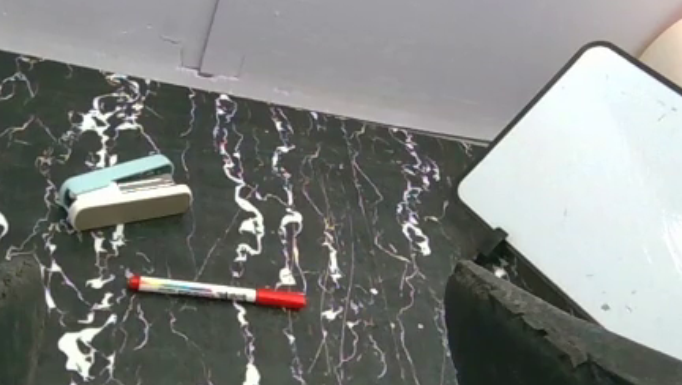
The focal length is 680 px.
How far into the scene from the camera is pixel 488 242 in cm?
68.3

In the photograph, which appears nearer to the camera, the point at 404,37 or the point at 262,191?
the point at 262,191

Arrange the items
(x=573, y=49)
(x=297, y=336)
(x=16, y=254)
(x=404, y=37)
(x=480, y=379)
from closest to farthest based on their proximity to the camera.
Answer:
(x=480, y=379) → (x=16, y=254) → (x=297, y=336) → (x=404, y=37) → (x=573, y=49)

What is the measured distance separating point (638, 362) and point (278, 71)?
704 millimetres

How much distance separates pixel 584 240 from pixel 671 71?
0.226 metres

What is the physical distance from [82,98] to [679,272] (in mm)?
568

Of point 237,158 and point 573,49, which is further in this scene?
point 573,49

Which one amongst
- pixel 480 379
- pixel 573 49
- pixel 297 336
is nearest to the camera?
pixel 480 379

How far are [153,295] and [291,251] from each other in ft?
0.450

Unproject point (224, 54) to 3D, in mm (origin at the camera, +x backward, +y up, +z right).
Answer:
(-744, 152, -129)

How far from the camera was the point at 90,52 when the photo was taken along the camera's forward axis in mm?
699

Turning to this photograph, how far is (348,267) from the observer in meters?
0.615

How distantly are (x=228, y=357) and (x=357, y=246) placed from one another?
186mm

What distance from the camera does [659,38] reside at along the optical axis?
83.1cm

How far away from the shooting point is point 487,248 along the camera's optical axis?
68.6 cm

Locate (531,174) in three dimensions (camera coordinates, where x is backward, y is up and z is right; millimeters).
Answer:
(-689, 17, 181)

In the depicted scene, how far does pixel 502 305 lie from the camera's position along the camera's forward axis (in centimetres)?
12.1

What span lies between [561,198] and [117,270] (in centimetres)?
41.5

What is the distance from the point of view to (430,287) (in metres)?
0.634

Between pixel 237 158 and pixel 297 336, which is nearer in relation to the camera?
pixel 297 336

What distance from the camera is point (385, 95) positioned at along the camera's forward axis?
32.25 inches

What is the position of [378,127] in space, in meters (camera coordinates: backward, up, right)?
(-0.805, 0.076, 0.040)

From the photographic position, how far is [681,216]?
633mm
